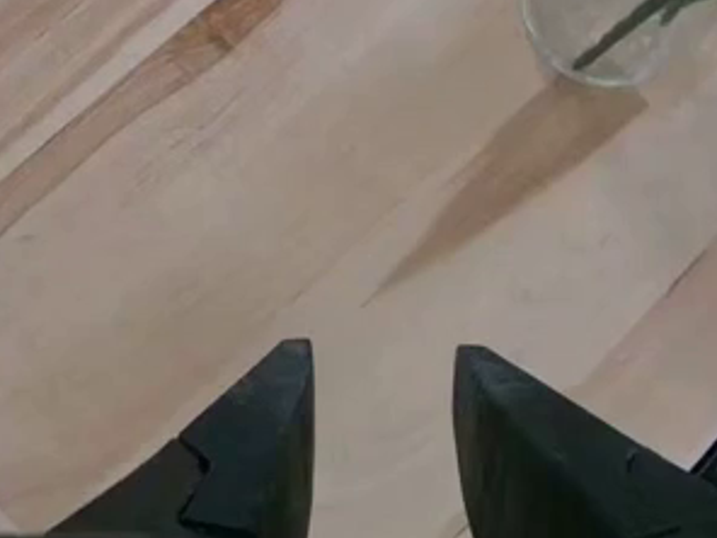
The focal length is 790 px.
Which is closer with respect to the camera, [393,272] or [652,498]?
[652,498]

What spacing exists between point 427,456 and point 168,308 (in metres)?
0.097

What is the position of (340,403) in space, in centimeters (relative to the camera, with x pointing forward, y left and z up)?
(25.5, 0.6, -4.3)

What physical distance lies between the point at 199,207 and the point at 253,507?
19.2cm

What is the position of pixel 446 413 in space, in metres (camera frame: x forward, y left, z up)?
(0.263, -0.029, -0.047)

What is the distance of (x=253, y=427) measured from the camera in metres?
0.077

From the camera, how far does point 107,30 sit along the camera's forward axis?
0.240 meters

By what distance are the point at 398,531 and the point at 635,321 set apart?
0.110 m

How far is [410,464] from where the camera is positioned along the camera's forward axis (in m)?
0.259

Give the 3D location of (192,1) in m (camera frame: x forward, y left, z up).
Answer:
(0.246, 0.053, 0.086)

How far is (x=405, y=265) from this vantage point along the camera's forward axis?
0.855 feet

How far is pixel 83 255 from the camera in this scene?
0.777ft

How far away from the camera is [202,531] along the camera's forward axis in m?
0.058

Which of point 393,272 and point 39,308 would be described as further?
point 393,272

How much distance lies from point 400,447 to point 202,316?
0.254 feet

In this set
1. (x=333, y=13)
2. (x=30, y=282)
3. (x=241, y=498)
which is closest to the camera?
(x=241, y=498)

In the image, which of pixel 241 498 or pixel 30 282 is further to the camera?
pixel 30 282

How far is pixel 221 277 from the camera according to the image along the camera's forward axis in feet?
0.809

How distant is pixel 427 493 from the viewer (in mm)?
261

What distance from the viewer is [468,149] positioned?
10.50 inches

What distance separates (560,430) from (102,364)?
186 mm

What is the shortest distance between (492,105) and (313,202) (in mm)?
71

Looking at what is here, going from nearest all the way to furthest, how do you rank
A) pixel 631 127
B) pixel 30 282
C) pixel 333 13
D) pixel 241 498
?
pixel 241 498 < pixel 30 282 < pixel 333 13 < pixel 631 127
